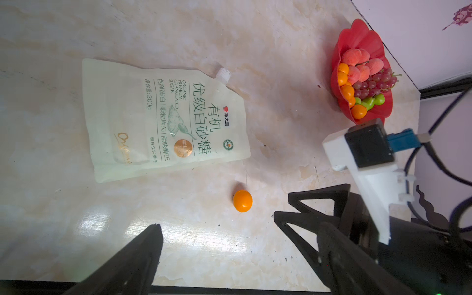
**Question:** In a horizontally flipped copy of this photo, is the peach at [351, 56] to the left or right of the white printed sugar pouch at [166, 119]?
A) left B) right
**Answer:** A

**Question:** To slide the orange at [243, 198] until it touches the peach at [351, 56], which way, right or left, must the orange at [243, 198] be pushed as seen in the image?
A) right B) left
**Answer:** A

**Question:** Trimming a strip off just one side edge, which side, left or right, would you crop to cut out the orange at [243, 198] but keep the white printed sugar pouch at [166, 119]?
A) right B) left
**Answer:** A

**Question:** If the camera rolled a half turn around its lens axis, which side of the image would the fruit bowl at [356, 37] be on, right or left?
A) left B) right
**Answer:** A

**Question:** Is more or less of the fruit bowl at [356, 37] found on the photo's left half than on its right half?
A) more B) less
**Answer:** B

